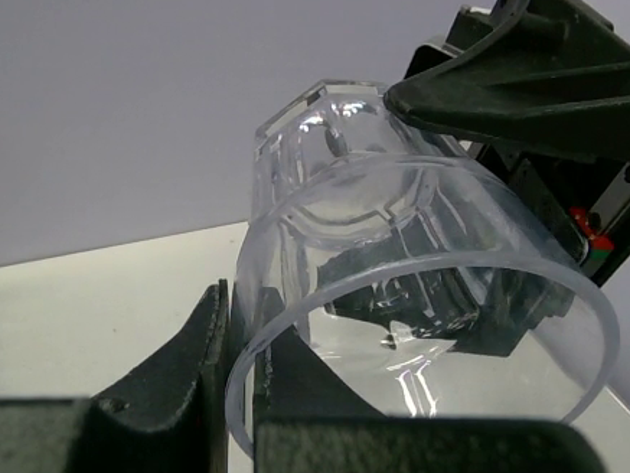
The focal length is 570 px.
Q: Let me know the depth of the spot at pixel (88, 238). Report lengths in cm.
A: 76.9 centimetres
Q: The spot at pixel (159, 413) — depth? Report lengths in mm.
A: 70 millimetres
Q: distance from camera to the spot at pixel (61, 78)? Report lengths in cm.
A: 59.6 centimetres
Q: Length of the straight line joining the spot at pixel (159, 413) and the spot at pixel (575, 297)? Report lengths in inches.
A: 4.0 inches
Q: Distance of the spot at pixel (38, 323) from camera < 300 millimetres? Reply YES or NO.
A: NO
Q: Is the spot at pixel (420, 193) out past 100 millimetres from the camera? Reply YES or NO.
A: YES
